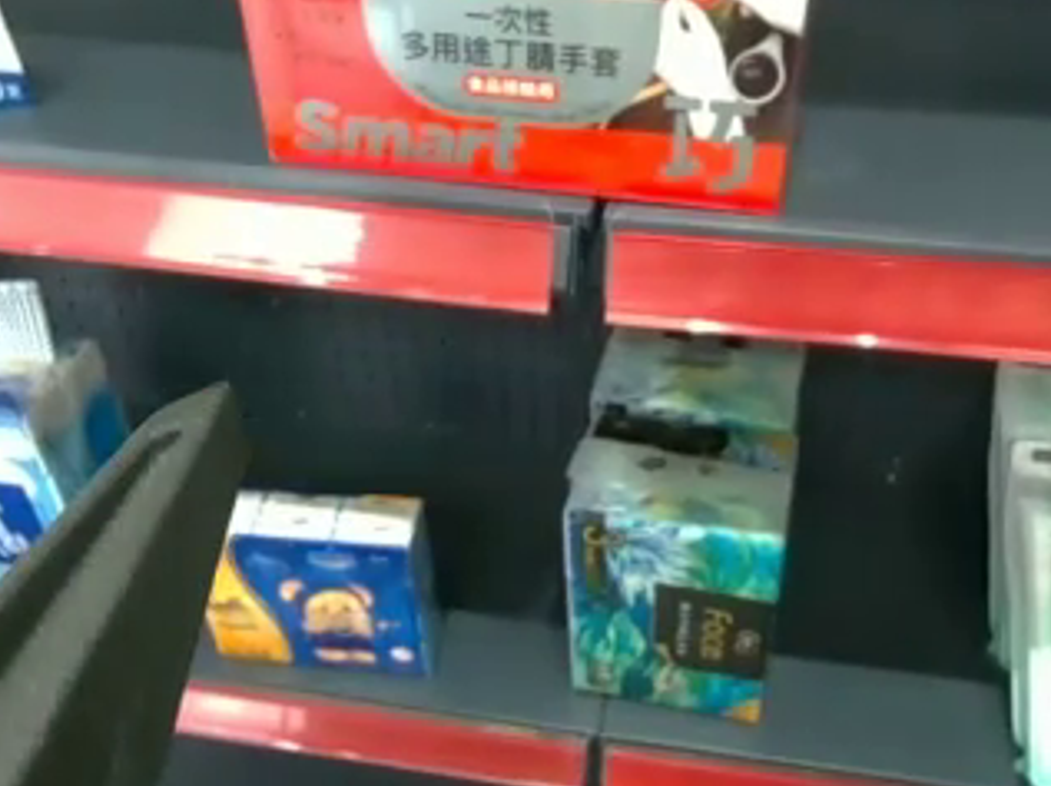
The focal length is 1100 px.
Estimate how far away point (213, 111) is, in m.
0.53
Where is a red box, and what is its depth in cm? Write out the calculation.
Location: (525, 18)
Edges: (242, 4), (804, 40)
Size in pixels = sqrt((804 - 242)**2 + (40 - 4)**2) = 563 px
Actual size ~ 23.3 cm
Depth = focal length * actual size / size in pixels = 1100 * 23.3 / 563 = 45.5 cm
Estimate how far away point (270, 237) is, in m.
0.49
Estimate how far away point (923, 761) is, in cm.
72.5
